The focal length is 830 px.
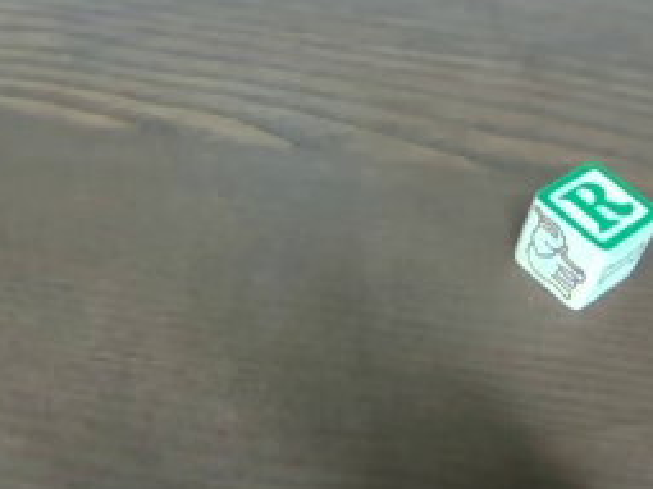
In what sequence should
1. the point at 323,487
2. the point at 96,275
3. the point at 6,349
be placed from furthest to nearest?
the point at 96,275 → the point at 6,349 → the point at 323,487

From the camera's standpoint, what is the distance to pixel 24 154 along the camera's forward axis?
304 mm

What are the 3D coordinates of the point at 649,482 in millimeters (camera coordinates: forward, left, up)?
(235, -90, -67)

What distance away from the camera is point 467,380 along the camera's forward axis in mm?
253

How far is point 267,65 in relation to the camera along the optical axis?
1.139 feet

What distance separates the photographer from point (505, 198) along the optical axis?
305mm

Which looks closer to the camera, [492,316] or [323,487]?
[323,487]

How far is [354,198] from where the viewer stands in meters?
0.301

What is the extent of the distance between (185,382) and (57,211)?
0.084 meters

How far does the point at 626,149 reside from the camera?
0.327m

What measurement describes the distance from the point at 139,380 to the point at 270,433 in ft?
0.140

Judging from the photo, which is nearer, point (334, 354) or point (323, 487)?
point (323, 487)

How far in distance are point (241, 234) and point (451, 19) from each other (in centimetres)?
15.9

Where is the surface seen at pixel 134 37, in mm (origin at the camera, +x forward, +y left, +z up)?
(355, 83, 89)

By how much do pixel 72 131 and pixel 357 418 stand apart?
0.158m

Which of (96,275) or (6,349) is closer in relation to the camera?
(6,349)

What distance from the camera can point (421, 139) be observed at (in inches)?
12.70

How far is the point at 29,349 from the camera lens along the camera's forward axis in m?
0.251

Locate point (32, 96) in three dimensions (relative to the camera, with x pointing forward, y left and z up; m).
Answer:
(0.326, 0.117, 0.059)

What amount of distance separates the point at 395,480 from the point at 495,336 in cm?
6.0

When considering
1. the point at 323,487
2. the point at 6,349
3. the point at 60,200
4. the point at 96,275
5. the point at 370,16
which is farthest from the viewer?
the point at 370,16

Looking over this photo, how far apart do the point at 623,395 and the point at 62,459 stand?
0.166m

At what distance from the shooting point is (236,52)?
0.353 m
